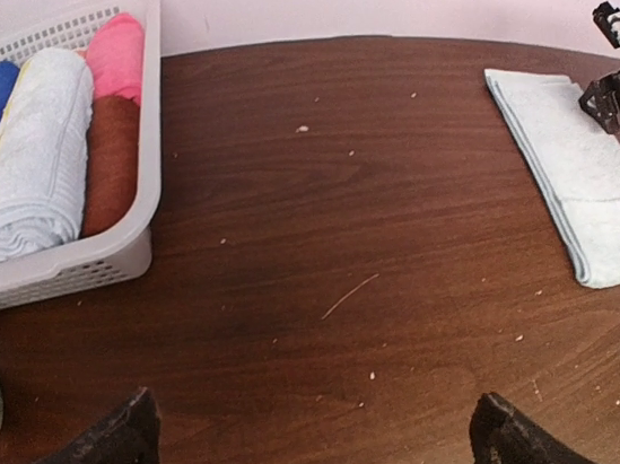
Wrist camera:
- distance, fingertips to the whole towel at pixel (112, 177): 0.210 m.
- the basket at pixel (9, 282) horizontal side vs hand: Left.
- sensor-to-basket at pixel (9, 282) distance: 0.159 m.
